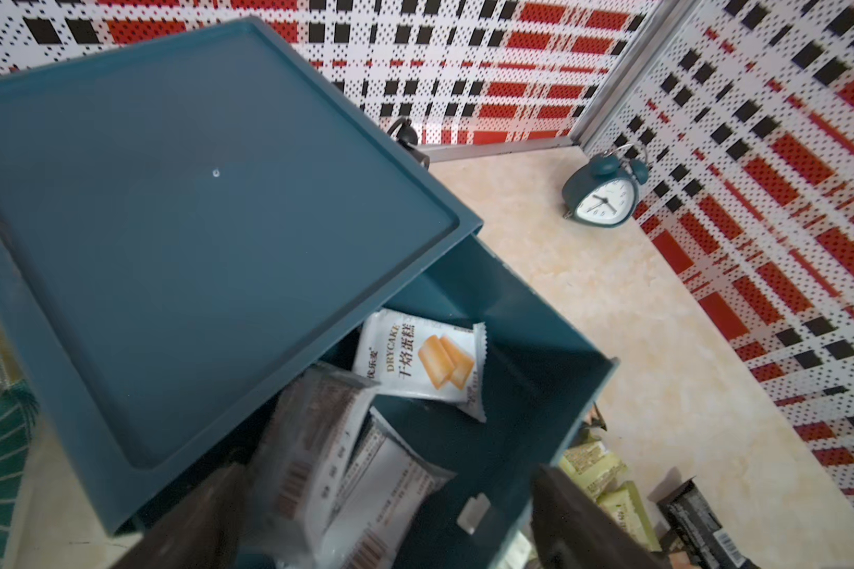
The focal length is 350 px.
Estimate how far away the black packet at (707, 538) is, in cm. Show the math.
Real size ≈ 4.2 cm
Edge pixels: (688, 554), (723, 527)
Size in the image = √((723 - 688)² + (554 - 527)²) = 44 px
Distance from the camera = focal length · real size / size in the image = 350 · 4.2 / 44 = 33.4 cm
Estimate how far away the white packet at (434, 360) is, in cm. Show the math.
Real size ≈ 7.4 cm
Edge pixels: (358, 343), (482, 372)
Size in the image = √((482 - 358)² + (372 - 343)²) = 127 px
Distance from the camera = focal length · real size / size in the image = 350 · 7.4 / 127 = 20.4 cm
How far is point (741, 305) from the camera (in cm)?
51.7
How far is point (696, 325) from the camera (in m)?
0.488
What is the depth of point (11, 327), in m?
0.122
